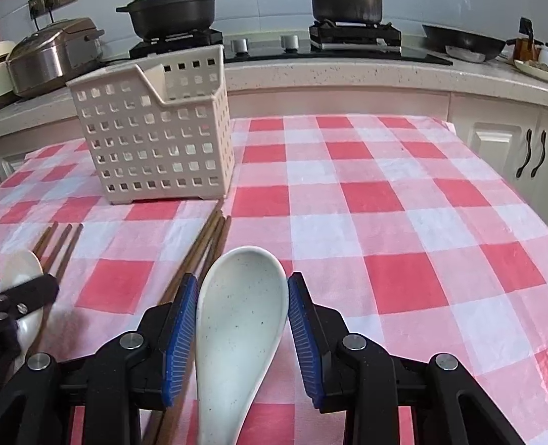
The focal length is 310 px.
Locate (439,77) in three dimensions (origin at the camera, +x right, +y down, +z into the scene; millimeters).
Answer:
(309, -256, 467)

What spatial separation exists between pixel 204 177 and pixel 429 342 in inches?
9.62

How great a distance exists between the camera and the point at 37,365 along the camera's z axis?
0.189 feet

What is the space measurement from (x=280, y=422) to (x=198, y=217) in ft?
0.665

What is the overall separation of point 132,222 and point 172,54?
0.612 ft

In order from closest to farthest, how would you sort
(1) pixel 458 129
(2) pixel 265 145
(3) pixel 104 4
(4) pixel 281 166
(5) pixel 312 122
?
1. (4) pixel 281 166
2. (2) pixel 265 145
3. (5) pixel 312 122
4. (1) pixel 458 129
5. (3) pixel 104 4

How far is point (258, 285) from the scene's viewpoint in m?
0.124

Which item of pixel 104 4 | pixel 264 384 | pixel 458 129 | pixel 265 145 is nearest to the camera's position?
pixel 264 384

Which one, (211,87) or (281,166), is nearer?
(211,87)

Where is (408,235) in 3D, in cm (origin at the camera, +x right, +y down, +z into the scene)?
(11.8, 1.3, 25.5)

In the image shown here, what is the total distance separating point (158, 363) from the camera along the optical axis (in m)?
0.070

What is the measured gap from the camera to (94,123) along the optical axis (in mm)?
259

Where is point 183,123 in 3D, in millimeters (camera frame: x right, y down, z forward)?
(-81, -90, 265)

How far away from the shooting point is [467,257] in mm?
227

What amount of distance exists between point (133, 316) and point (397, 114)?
1.749ft

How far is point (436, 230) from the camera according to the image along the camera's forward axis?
257 mm

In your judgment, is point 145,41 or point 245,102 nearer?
point 245,102

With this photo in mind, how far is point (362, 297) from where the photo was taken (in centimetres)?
20.8

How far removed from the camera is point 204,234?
0.268m

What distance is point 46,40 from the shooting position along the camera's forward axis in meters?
0.576

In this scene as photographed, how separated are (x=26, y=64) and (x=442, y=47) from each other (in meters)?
1.248

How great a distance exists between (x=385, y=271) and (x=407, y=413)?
0.113 meters

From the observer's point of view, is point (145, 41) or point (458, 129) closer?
point (458, 129)
